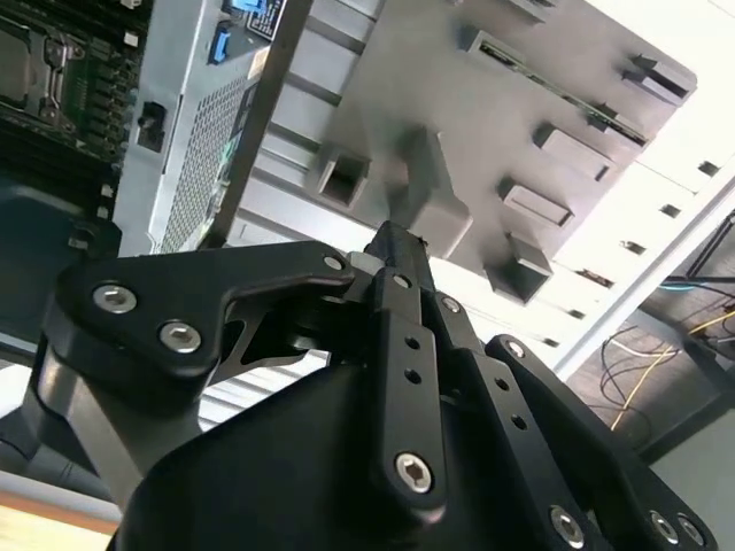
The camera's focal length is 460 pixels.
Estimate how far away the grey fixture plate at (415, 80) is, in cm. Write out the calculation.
Physical span ≈ 21.4 cm
Edge pixels: (360, 57), (615, 180)
Span in pixels = sqrt((615 - 360)^2 + (180 - 57)^2) = 283 px
Depth = focal length * physical span / span in pixels = 460 * 21.4 / 283 = 34.8 cm
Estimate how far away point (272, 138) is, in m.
0.352
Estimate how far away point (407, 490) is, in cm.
6.2
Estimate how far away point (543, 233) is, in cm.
37.7
